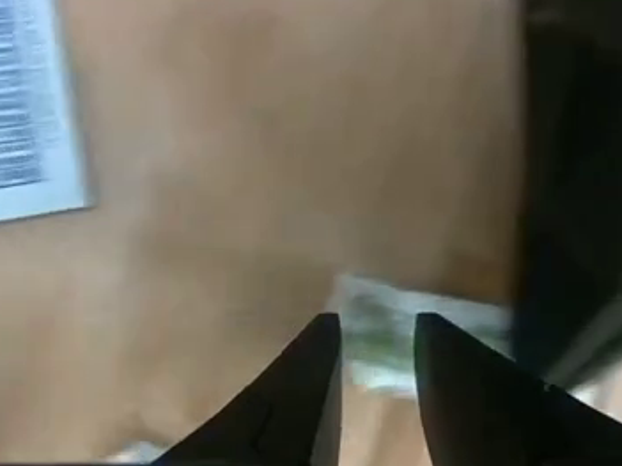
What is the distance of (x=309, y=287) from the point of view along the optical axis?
0.368ft

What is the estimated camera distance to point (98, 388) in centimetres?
10.5

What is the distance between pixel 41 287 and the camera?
0.341ft

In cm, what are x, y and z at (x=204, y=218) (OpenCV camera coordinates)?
(-2.0, -0.3, 10.9)

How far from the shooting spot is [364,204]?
0.114m

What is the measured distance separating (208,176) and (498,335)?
2.64 inches

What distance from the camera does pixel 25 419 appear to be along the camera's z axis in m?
0.103

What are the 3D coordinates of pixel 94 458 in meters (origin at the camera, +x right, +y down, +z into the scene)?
(-0.039, 0.041, 0.105)

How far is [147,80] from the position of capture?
0.108 metres

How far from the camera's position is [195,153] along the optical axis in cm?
10.9

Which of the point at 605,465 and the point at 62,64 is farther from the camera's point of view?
the point at 62,64

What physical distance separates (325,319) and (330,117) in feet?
0.128

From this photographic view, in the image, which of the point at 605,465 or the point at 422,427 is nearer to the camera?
the point at 605,465

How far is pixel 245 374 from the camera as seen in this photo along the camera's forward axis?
110mm

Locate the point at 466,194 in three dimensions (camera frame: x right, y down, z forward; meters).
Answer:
(0.032, -0.008, 0.118)

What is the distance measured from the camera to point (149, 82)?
0.108m

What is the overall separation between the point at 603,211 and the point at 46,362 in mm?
97

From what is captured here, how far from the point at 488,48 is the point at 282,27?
0.043 meters

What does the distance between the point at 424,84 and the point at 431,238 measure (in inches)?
1.23

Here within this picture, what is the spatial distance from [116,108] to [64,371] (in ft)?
0.158
